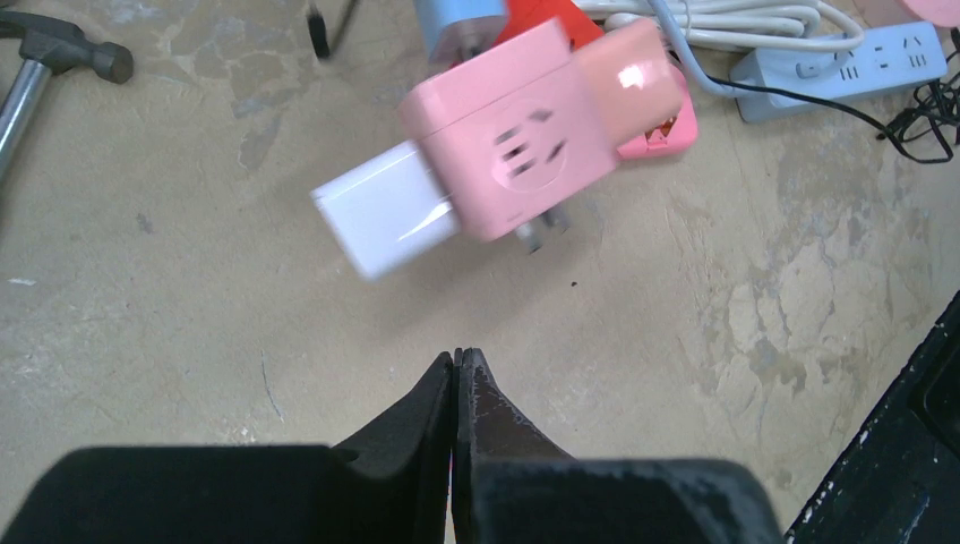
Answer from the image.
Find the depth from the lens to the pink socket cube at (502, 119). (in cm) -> 15.4
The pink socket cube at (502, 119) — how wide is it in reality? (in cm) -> 5.7
